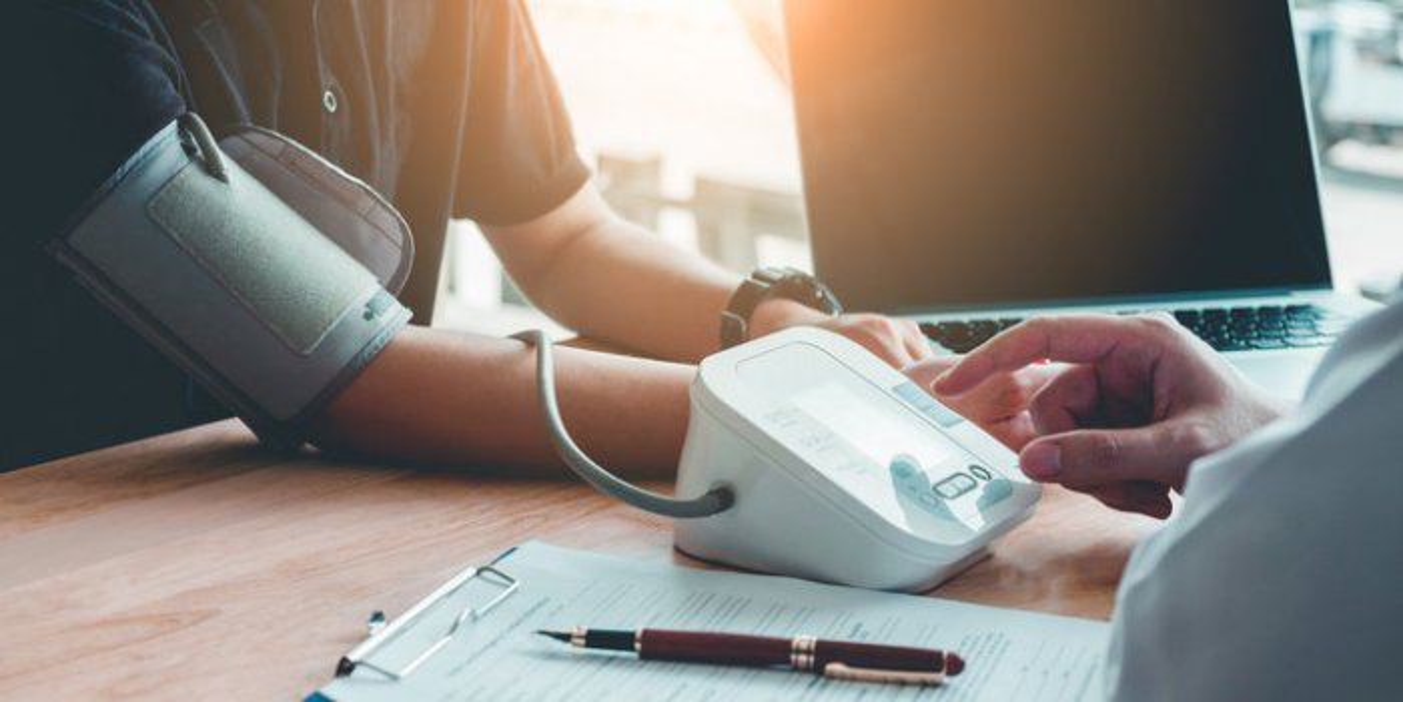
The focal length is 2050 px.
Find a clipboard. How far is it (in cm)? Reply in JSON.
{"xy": [419, 612], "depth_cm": 69.6}
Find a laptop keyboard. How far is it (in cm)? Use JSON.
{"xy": [1197, 321], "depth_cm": 102.9}
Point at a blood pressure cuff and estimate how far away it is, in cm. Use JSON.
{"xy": [247, 267], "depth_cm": 85.0}
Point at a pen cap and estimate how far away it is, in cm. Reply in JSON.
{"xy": [886, 656], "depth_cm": 64.8}
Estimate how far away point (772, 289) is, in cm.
104.4
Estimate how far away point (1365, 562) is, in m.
0.50
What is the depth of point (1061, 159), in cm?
107.5
